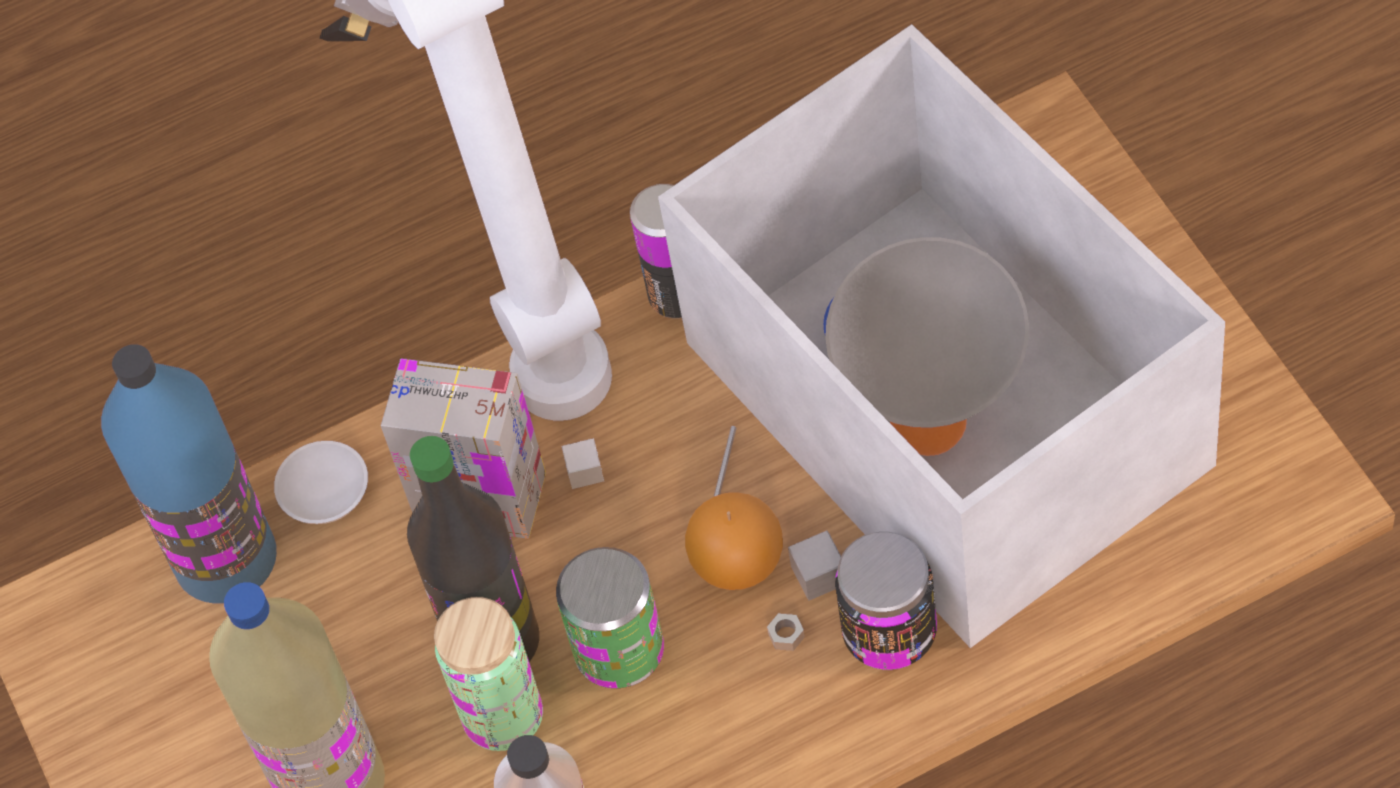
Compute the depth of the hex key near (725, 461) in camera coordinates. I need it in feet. 8.9 ft
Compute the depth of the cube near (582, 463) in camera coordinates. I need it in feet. 8.8 ft
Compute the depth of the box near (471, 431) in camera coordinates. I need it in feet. 8.4 ft
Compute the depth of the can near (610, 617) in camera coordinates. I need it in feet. 8.3 ft
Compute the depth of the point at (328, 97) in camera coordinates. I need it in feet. 12.8 ft
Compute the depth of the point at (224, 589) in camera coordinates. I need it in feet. 8.8 ft
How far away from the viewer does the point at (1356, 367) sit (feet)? 11.7 ft
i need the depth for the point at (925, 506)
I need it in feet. 8.1 ft
